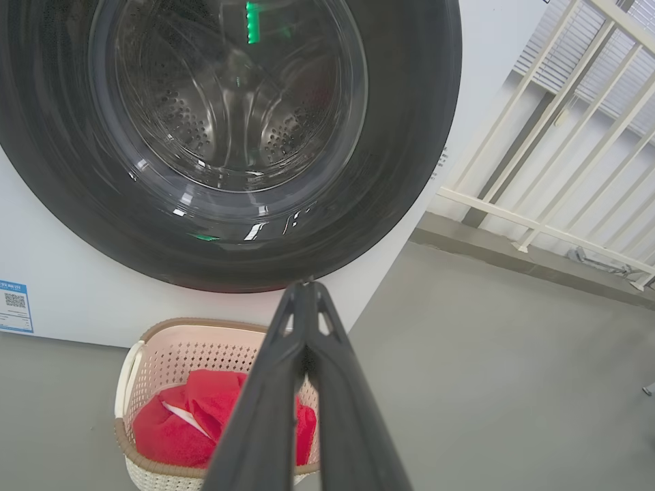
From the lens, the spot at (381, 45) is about 32.8 cm away.
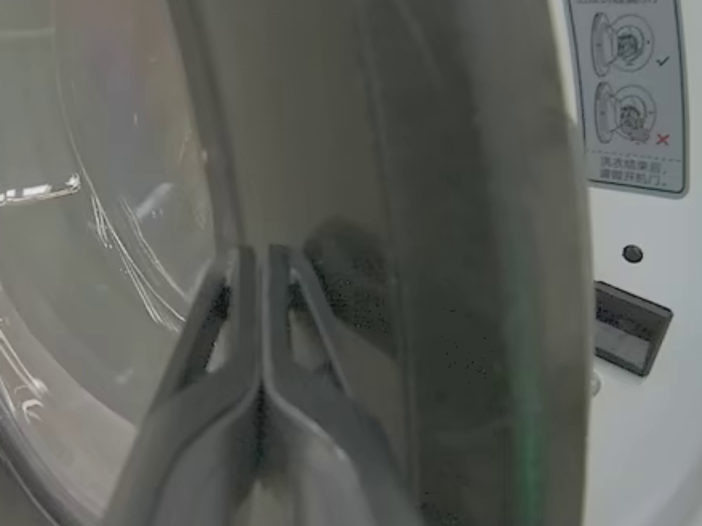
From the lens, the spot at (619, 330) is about 22.7 cm away.
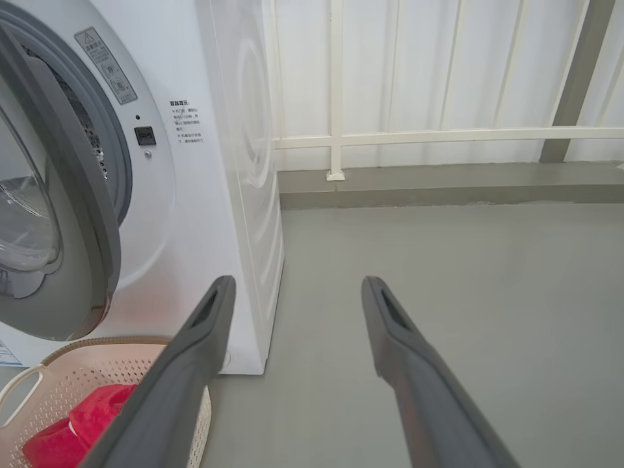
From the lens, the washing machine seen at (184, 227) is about 40.3 cm away.
